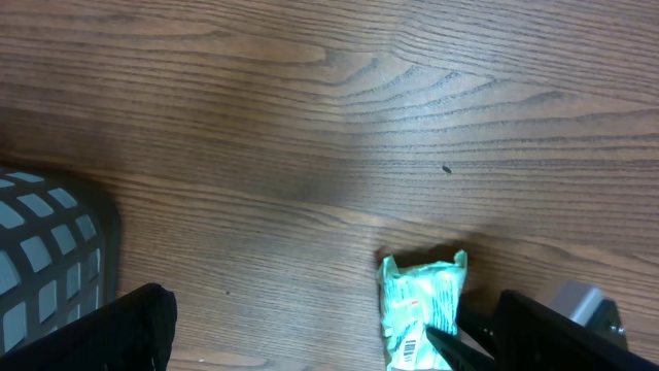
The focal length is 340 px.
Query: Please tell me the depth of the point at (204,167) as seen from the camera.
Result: Depth: 27.4 centimetres.
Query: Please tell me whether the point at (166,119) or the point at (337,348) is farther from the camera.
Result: The point at (337,348), it's more distant.
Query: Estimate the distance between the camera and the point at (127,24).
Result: The point at (127,24) sits about 24.9 centimetres away.
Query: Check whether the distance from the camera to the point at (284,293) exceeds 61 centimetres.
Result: no
